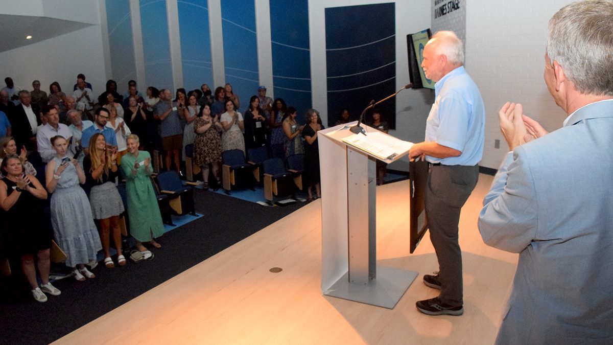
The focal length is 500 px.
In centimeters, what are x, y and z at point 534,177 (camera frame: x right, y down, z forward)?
(52, 1, 114)

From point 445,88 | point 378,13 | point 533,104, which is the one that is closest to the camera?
point 445,88

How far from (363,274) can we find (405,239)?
3.33ft

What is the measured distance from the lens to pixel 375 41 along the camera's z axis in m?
9.15

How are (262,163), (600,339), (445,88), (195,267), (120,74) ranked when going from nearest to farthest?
(600,339)
(445,88)
(195,267)
(262,163)
(120,74)

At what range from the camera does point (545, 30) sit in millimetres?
5699

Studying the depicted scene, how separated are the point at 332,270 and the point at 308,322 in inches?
18.5

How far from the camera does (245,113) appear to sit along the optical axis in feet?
27.7

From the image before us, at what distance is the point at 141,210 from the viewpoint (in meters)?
5.14

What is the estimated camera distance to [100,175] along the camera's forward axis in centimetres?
482

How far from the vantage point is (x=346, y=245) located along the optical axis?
132 inches

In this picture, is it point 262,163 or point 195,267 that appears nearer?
point 195,267

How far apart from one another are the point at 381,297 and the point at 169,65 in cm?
848

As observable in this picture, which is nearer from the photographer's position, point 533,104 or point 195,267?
point 195,267

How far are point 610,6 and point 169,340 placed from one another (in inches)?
102

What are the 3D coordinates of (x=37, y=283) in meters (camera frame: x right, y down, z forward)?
(-2.32, 0.96, 4.29)

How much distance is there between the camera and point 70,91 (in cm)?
1071

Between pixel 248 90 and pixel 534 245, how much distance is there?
30.2ft

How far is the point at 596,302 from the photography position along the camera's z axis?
4.02 feet

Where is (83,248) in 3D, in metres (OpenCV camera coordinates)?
(-2.07, 0.71, 4.62)

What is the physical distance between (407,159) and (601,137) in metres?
8.09

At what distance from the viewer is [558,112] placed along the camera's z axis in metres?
5.57

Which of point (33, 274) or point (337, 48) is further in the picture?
point (337, 48)
